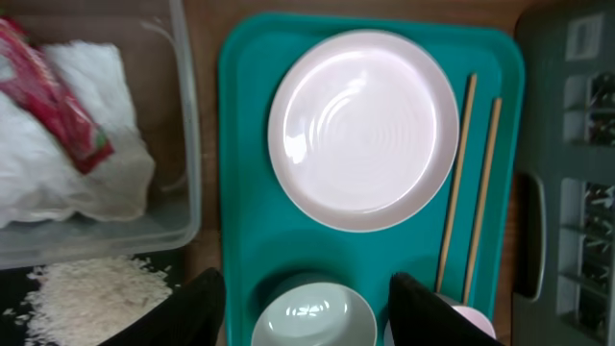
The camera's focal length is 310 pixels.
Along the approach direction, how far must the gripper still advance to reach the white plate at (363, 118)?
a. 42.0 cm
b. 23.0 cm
b.
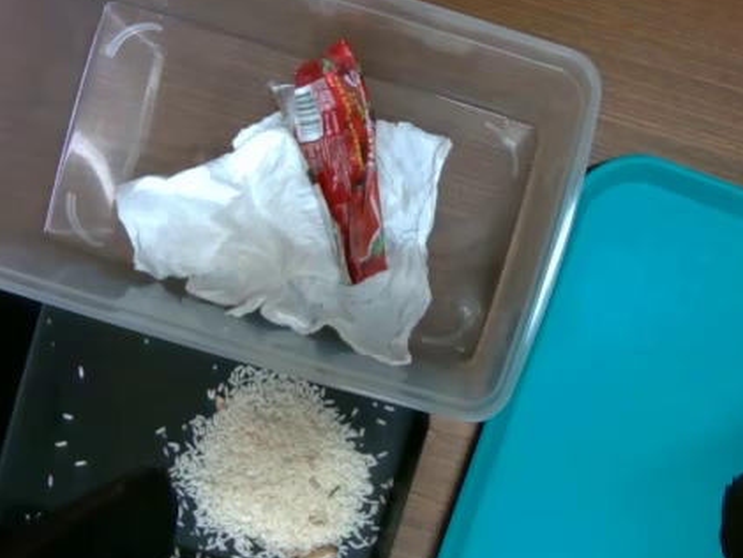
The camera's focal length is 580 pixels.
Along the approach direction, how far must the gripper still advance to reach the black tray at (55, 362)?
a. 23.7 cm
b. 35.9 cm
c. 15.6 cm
a.
